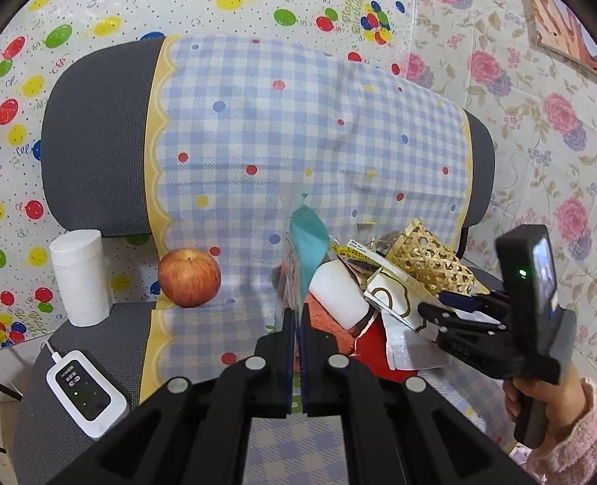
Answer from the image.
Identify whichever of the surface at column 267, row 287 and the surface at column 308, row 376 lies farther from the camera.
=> The surface at column 267, row 287.
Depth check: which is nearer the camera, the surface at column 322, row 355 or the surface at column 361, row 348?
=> The surface at column 322, row 355.
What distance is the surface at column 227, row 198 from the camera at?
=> 11 in.
